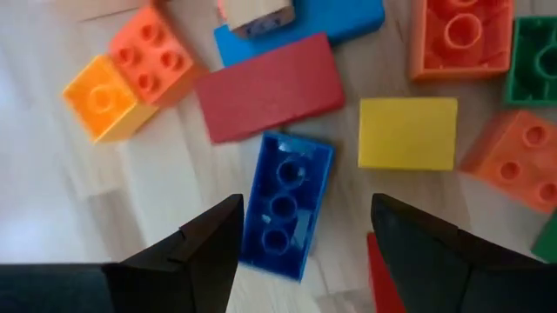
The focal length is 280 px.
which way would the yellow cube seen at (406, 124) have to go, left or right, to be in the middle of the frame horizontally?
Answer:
left
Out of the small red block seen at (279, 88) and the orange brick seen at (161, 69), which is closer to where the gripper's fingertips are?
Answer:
small red block
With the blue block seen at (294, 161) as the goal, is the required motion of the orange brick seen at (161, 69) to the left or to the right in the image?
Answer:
right
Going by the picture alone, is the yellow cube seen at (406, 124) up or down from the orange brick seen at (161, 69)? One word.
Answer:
down
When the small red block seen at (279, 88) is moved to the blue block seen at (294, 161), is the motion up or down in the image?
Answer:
down
